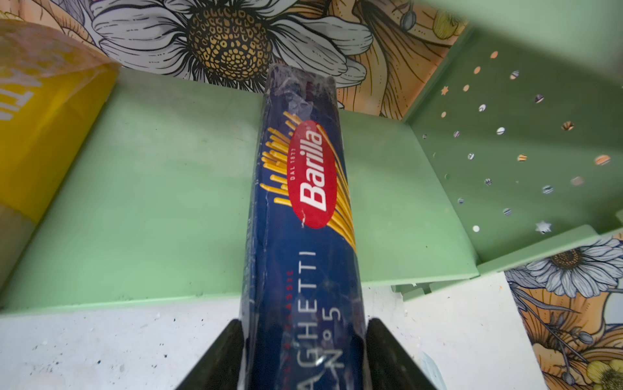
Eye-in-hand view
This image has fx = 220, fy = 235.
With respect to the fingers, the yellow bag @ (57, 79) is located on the left.
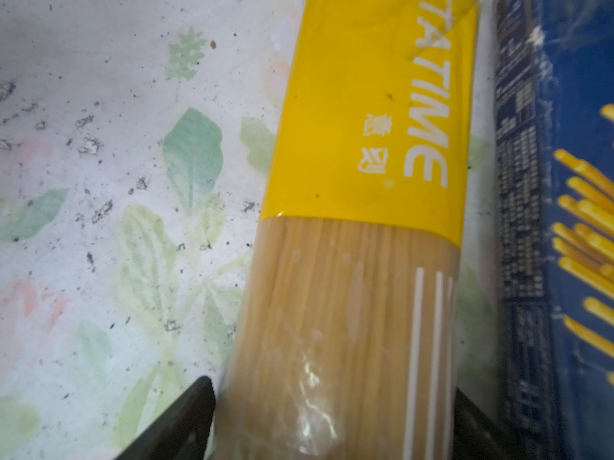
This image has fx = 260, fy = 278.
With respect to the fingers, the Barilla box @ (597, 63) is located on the right.
